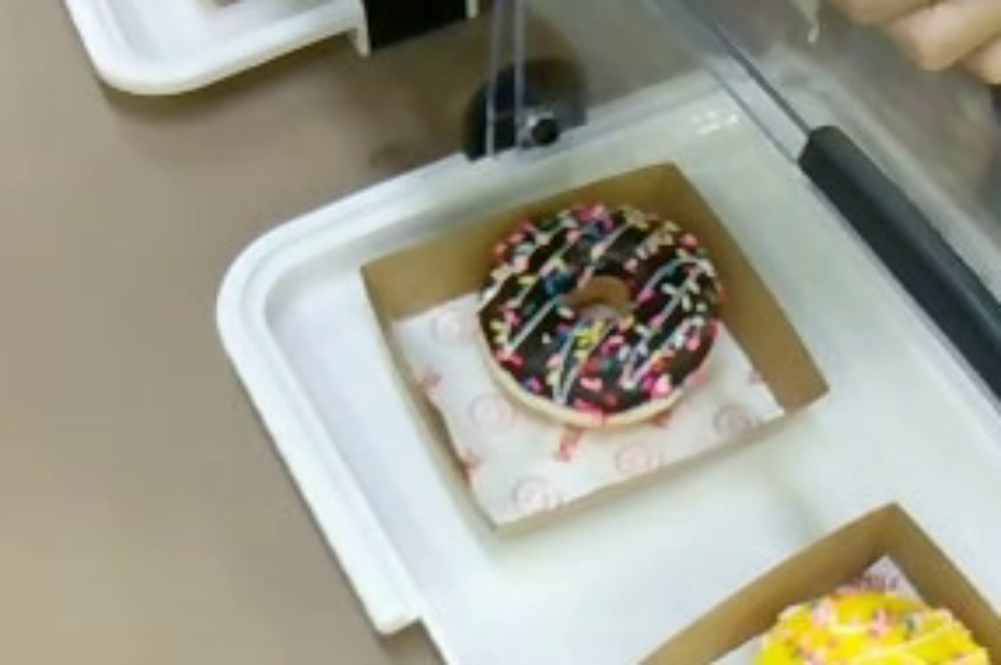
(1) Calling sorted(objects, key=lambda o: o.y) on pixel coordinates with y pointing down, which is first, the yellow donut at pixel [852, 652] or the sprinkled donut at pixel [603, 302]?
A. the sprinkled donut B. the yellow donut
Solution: A
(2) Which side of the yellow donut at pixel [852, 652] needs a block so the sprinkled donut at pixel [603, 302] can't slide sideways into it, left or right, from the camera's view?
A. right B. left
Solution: B
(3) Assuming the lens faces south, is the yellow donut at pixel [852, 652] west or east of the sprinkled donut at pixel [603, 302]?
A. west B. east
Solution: A
